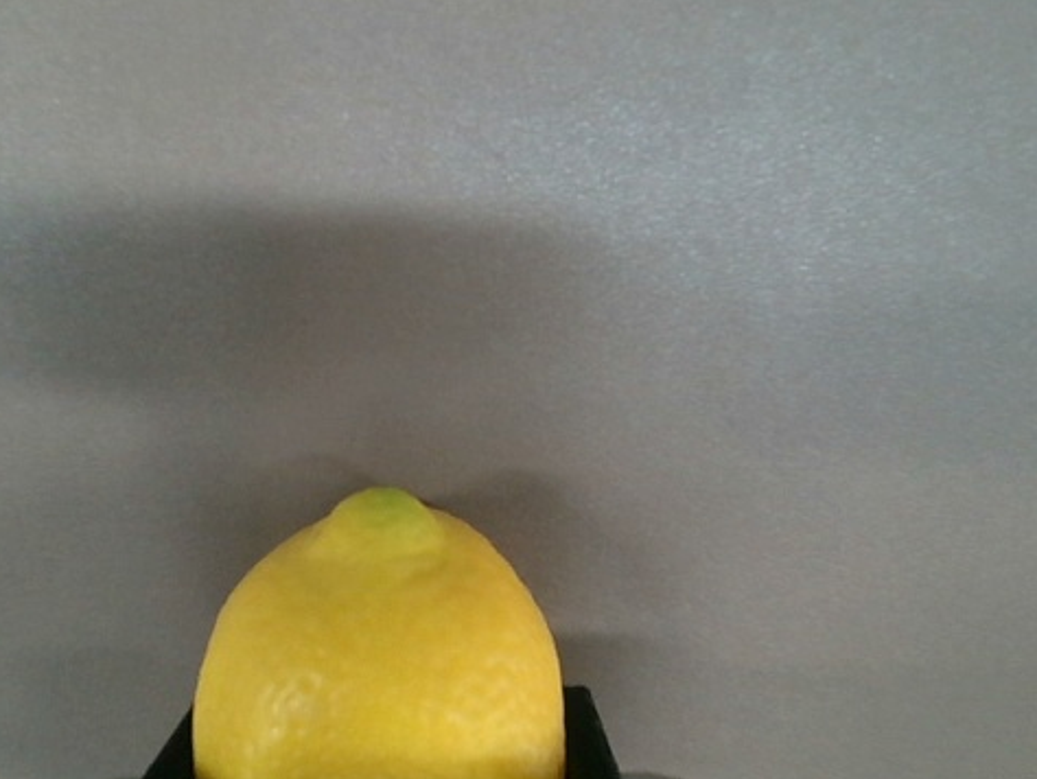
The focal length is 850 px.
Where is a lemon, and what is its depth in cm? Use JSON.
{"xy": [379, 725], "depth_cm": 10.9}
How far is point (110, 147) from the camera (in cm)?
14.6
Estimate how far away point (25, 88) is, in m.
0.145
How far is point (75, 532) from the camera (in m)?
0.162
